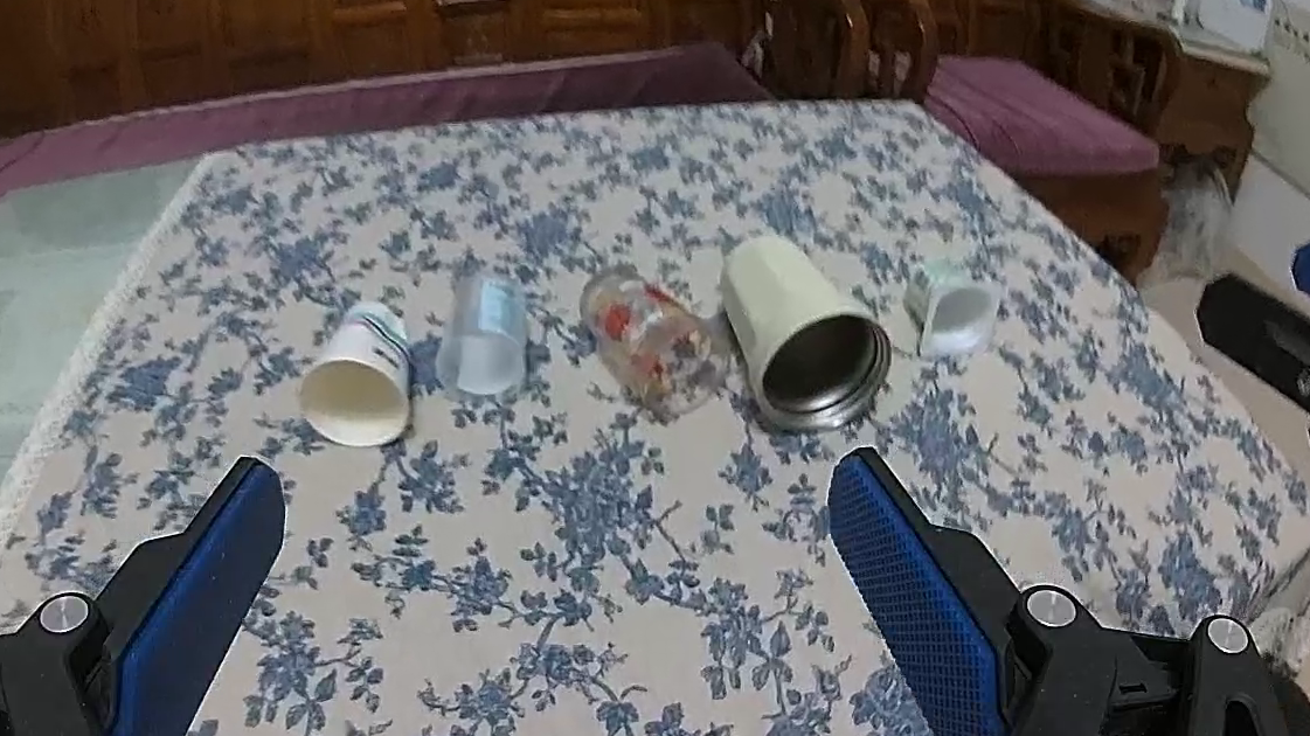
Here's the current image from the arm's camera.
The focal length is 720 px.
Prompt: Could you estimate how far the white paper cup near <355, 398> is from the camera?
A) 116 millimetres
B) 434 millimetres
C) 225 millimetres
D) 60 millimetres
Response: B)

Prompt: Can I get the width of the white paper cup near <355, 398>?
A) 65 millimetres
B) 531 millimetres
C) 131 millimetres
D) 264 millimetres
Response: A)

